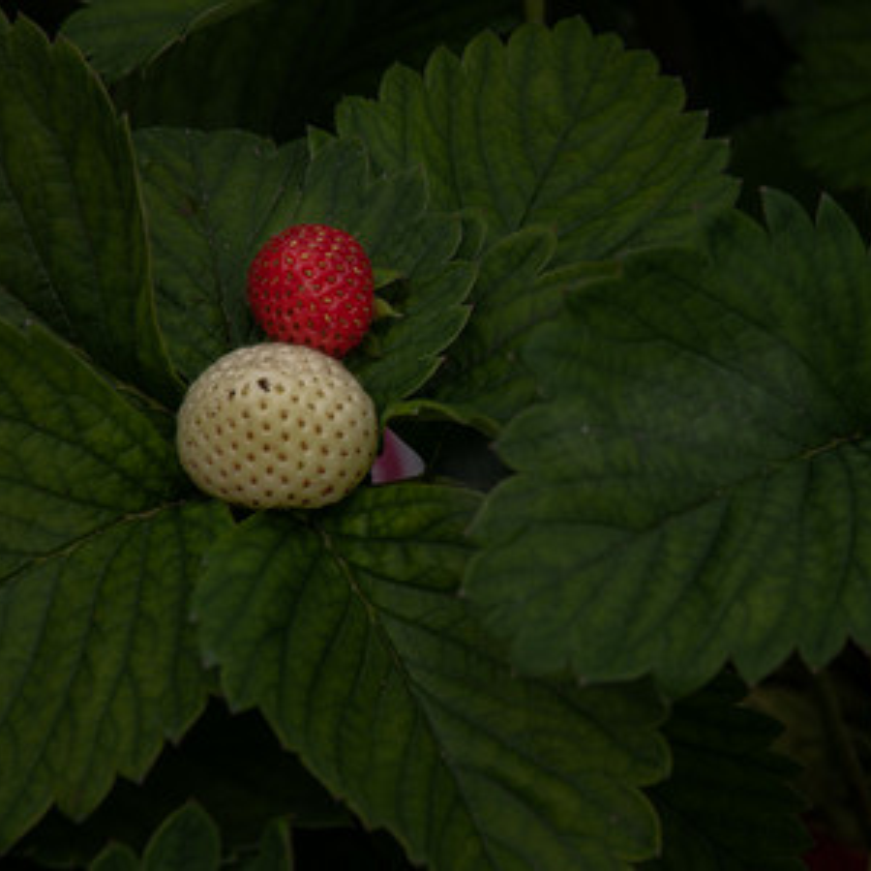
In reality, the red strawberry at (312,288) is 0.7 inches wide.
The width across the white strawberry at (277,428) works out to 1.0 inches.
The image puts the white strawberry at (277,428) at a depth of 11.5 inches.
